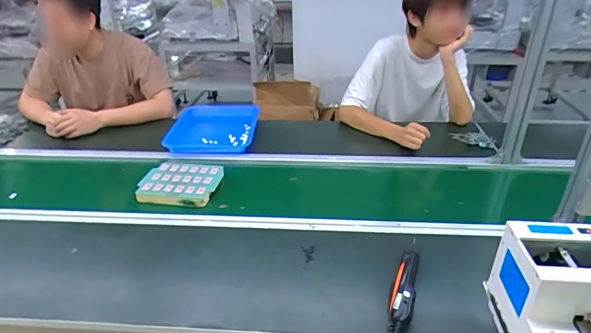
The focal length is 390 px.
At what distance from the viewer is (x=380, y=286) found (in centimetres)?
81.7

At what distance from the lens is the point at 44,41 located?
1.506 m

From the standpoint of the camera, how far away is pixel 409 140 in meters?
1.324

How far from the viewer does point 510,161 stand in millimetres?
1240

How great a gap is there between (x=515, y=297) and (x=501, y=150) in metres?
0.794

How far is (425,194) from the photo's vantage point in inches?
62.24

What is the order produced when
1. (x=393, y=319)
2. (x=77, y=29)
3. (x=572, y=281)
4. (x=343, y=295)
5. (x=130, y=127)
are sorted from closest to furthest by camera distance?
1. (x=572, y=281)
2. (x=393, y=319)
3. (x=343, y=295)
4. (x=77, y=29)
5. (x=130, y=127)

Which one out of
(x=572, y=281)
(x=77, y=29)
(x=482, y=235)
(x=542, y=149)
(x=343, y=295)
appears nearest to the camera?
(x=572, y=281)

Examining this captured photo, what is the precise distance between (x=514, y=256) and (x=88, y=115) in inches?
58.38

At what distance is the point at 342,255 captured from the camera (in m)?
0.917

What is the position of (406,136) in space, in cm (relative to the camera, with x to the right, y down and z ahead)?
(37.3, -10.0, 132.6)

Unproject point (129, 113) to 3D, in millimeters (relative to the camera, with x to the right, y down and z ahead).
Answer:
(-676, -215, 1606)

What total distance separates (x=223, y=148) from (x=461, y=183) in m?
0.855

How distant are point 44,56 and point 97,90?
0.219m

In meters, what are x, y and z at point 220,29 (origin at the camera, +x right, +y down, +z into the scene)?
(-0.520, -0.943, 2.720)

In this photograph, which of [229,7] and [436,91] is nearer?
[436,91]

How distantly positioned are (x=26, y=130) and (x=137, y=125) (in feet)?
1.277

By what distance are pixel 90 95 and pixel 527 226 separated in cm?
164.7

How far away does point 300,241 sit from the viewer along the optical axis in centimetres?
95.3

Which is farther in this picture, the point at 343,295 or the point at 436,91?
the point at 436,91

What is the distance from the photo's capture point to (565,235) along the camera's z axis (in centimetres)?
57.9

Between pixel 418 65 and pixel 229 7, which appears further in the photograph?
pixel 229 7

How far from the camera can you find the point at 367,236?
3.142 ft
